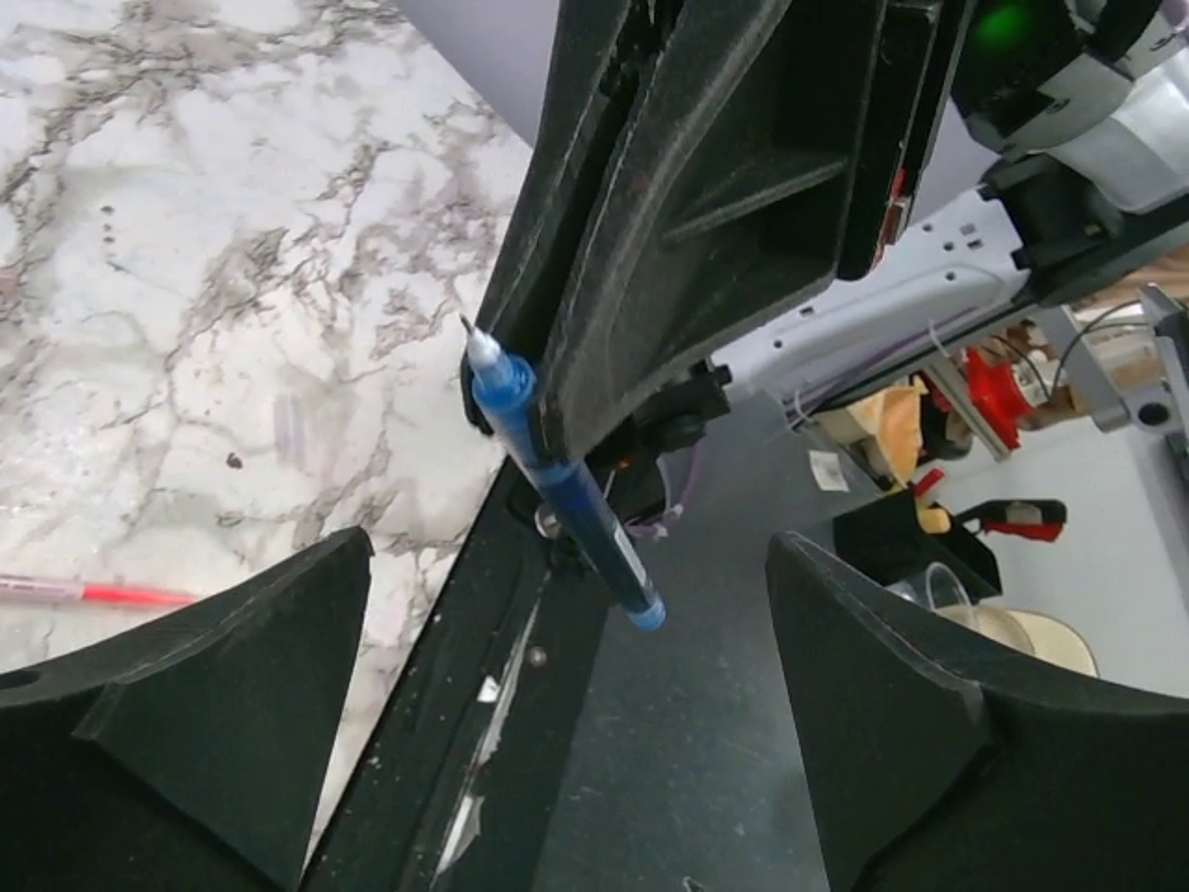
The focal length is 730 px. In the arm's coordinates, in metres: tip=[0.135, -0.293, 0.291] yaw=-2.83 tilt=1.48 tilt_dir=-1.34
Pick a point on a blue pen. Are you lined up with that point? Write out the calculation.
Blue pen: at (506, 381)
Spot straight below the gripper: (567, 547)
Offset right in the picture: about -0.041 m
Offset up in the picture: about -0.001 m
Picture right, in the arm's axes = (cos(yaw), sin(yaw)) = (cos(-2.83), sin(-2.83)) = (-0.952, -0.307)
Picture up, in the arm's axes = (-sin(yaw), cos(yaw)) = (0.307, -0.952)
Move = offset right * picture right + offset up * picture up = -0.041 * (-0.952, -0.307) + (-0.001) * (0.307, -0.952) = (0.039, 0.014) m
New position = tip + move = (0.135, -0.293) + (0.039, 0.014) = (0.174, -0.279) m
Distance to move = sqrt(0.039^2 + 0.014^2) = 0.041 m
Lined up (within 0.02 m)? 0.041 >= 0.02, so no
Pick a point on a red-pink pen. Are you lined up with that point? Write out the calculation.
Red-pink pen: at (23, 590)
Spot straight below the gripper: (567, 547)
Offset right in the picture: about -0.077 m
Offset up in the picture: about 0.051 m, ignoring height (the point only appears below the landing spot because of the viewpoint)
Picture right, in the arm's axes = (cos(yaw), sin(yaw)) = (cos(-2.83), sin(-2.83)) = (-0.952, -0.307)
Picture up, in the arm's axes = (-sin(yaw), cos(yaw)) = (0.307, -0.952)
Move = offset right * picture right + offset up * picture up = -0.077 * (-0.952, -0.307) + 0.051 * (0.307, -0.952) = (0.089, -0.025) m
New position = tip + move = (0.135, -0.293) + (0.089, -0.025) = (0.224, -0.318) m
Distance to move = sqrt(0.089^2 + (-0.025)^2) = 0.092 m
Lined up (within 0.02 m)? 0.092 >= 0.02, so no
